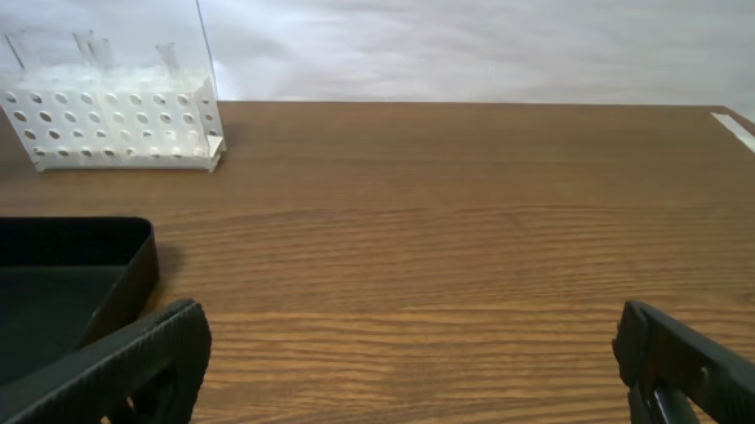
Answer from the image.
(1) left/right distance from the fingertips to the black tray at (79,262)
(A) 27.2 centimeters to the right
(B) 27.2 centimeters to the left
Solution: B
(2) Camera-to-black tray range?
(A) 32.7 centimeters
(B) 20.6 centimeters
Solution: A
